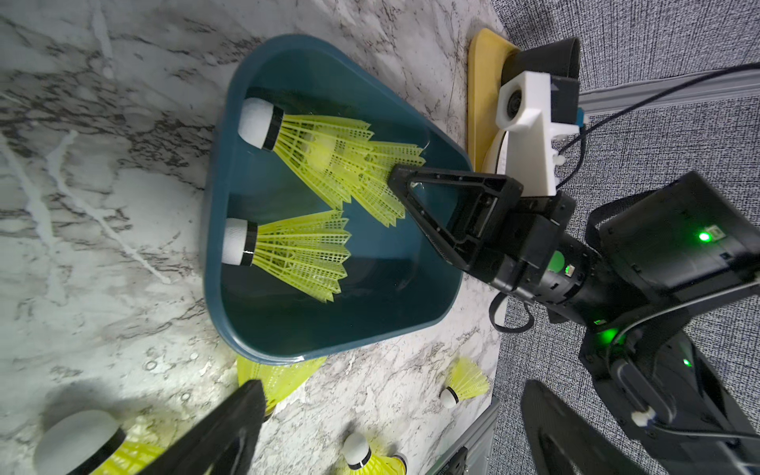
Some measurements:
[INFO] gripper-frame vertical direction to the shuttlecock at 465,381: down
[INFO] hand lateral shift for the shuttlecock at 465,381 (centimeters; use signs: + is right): 13
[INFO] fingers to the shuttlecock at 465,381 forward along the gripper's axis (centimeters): 23
